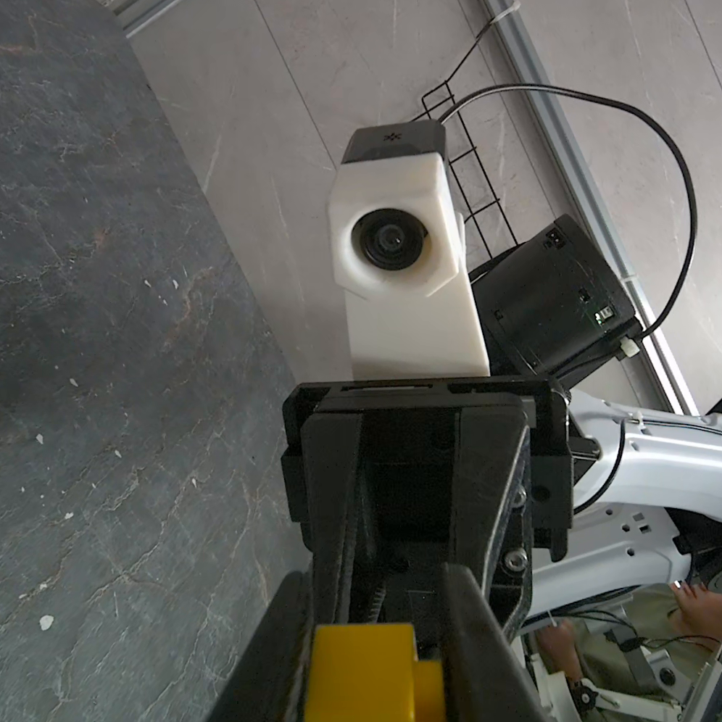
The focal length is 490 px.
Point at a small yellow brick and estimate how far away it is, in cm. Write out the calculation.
Pixel: (372, 704)
Endpoints: (306, 704), (444, 702)
Size in pixels = sqrt((444 - 306)**2 + (704 - 702)**2) = 138 px
Real size ~ 2.0 cm
Depth = focal length * real size / size in pixels = 490 * 2.0 / 138 = 7.1 cm
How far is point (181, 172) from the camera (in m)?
0.658
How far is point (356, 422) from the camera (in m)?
0.154
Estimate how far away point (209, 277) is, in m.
0.602
